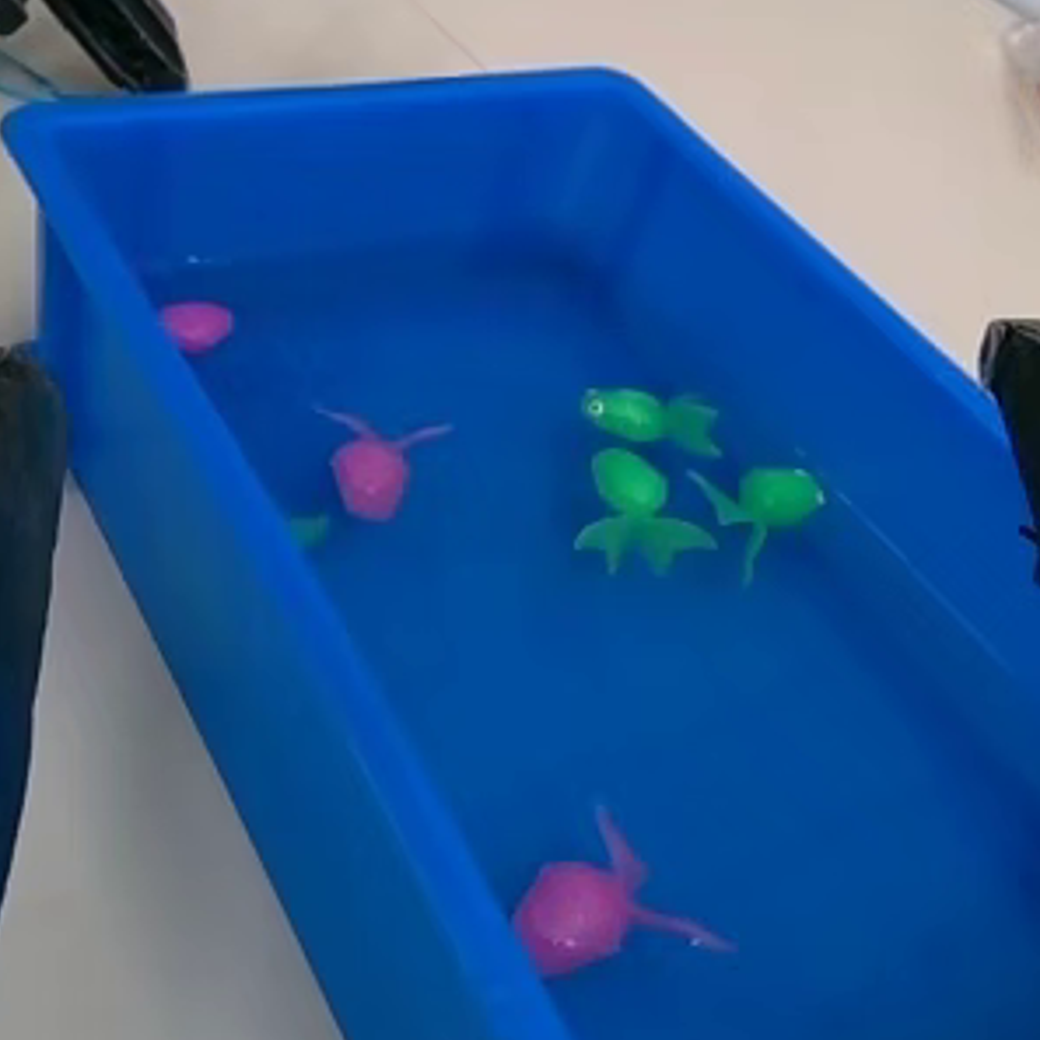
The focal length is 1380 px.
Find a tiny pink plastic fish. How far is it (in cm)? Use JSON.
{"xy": [579, 915], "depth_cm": 25.9}
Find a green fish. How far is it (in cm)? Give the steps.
Location: (635, 488)
Opposite edges: (598, 547), (666, 492)
Size in pixels = √((666 - 598)² + (547 - 492)²) = 87 px
Actual size ≈ 2.3 cm
Distance from the camera = focal length × actual size / size in pixels = 1380 × 2.3 / 87 = 36.5 cm
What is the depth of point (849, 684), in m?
0.32
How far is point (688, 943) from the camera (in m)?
0.27
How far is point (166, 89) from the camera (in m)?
0.45
